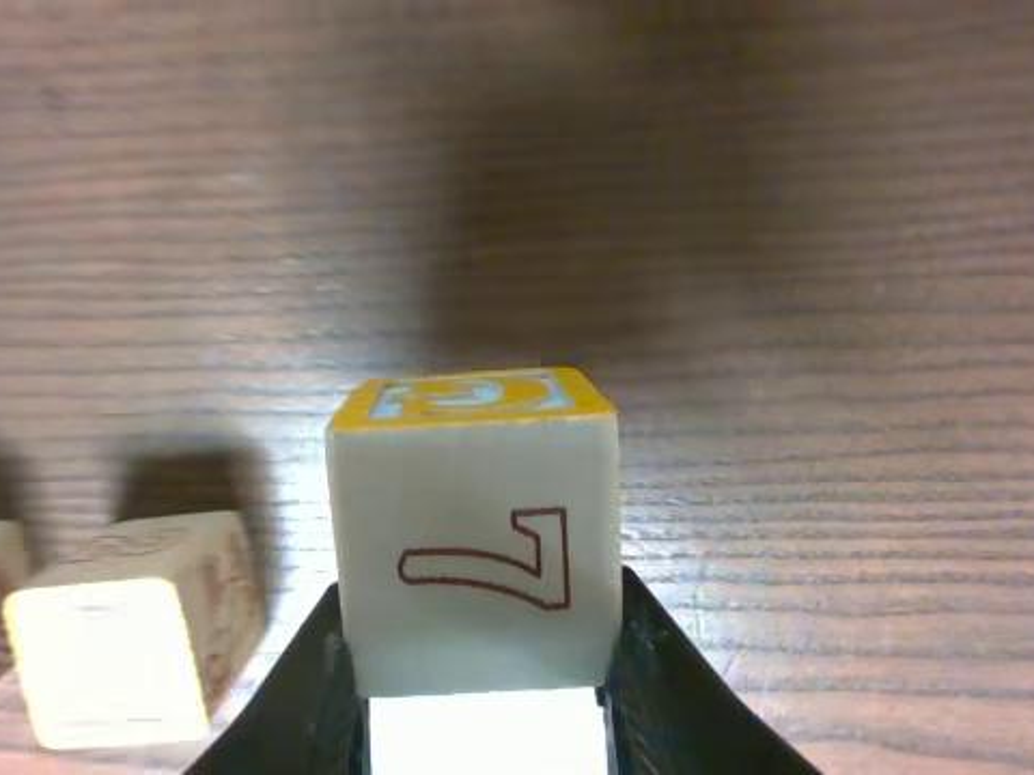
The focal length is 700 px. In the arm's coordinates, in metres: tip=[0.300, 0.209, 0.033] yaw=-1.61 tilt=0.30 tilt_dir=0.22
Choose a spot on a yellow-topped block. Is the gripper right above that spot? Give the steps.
Yellow-topped block: pixel (472, 517)
Going straight down, the gripper lands at: (463, 641)
Offset right in the picture ≈ 0.002 m
Offset up in the picture ≈ 0.022 m
Picture right, in the arm's axes = (cos(yaw), sin(yaw)) = (cos(-1.61), sin(-1.61)) = (-0.039, -0.999)
Picture up, in the arm's axes = (-sin(yaw), cos(yaw)) = (0.999, -0.039)
Move = offset right * picture right + offset up * picture up = 0.002 * (-0.039, -0.999) + 0.022 * (0.999, -0.039) = (0.022, -0.003) m
New position = tip + move = (0.300, 0.209) + (0.022, -0.003) = (0.322, 0.206) m
Distance to move = sqrt(0.022^2 + (-0.003)^2) = 0.022 m
Lined up (within 0.02 m)? 0.022 >= 0.02, so no
